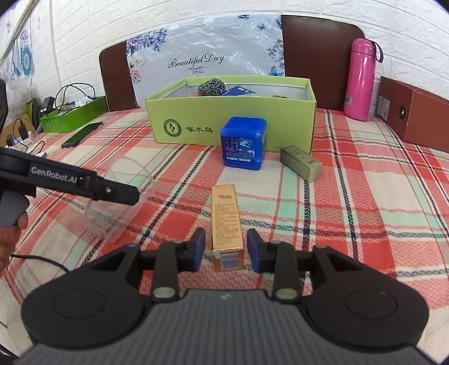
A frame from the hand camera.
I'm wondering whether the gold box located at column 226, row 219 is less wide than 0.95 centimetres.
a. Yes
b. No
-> b. No
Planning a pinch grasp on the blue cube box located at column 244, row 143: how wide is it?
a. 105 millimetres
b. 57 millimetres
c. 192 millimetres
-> b. 57 millimetres
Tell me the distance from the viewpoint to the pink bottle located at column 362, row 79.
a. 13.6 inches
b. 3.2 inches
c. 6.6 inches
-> a. 13.6 inches
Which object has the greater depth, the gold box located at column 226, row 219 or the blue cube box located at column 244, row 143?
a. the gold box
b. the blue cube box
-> b. the blue cube box
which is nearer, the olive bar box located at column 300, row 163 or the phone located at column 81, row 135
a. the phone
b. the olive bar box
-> b. the olive bar box
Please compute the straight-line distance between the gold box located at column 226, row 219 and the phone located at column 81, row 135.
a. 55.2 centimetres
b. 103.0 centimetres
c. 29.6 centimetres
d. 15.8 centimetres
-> a. 55.2 centimetres
